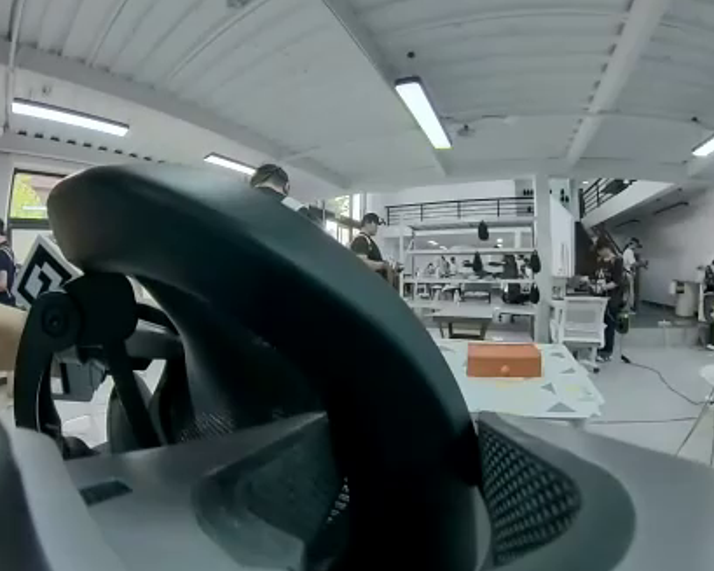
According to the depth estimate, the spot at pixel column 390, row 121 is 2.8 meters from the camera.
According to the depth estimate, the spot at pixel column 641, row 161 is 2.3 meters from the camera.
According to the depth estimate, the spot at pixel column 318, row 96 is 2.4 meters from the camera.
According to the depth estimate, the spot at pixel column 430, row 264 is 4.2 meters from the camera.
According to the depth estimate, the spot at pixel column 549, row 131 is 2.4 meters from the camera.
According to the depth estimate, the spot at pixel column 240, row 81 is 2.1 meters from the camera.
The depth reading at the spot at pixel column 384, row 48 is 1.7 meters.
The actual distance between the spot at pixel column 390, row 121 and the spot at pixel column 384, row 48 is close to 1.2 meters.
